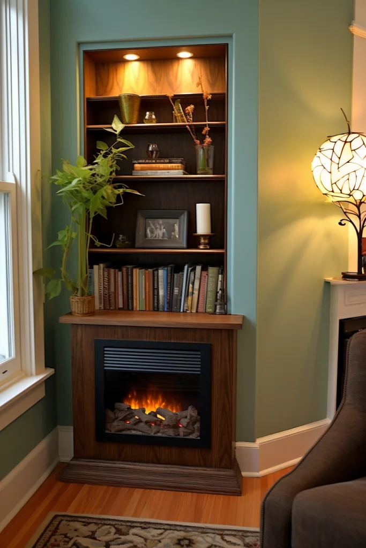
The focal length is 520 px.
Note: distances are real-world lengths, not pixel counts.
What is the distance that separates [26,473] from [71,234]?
119cm

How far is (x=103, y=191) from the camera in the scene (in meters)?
2.56

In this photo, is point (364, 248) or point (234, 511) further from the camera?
point (364, 248)

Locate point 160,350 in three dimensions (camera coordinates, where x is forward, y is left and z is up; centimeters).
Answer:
(269, 12, -39)

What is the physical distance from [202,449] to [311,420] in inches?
28.1

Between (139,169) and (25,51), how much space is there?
81cm

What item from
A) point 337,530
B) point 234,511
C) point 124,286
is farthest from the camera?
point 124,286

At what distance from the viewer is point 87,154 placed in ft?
9.52

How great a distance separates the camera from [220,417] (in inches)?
105

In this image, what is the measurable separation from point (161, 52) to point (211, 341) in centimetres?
158

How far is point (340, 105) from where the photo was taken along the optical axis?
2867mm

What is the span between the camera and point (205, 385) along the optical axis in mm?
2668

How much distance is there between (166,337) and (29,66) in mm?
1495

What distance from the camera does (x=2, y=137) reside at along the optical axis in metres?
2.53

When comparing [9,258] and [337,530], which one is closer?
[337,530]

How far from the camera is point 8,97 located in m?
2.52

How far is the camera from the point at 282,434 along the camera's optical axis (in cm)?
289

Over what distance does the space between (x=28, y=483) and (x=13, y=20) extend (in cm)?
225

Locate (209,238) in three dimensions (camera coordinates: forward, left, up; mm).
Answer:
(3072, -158, 207)

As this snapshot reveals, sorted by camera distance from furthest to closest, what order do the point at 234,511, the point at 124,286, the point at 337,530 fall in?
1. the point at 124,286
2. the point at 234,511
3. the point at 337,530

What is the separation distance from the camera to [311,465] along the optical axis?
168 cm

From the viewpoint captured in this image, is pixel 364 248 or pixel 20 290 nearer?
pixel 20 290

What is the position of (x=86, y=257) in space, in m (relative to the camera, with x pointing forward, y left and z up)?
(2.80, 0.52, 0.09)
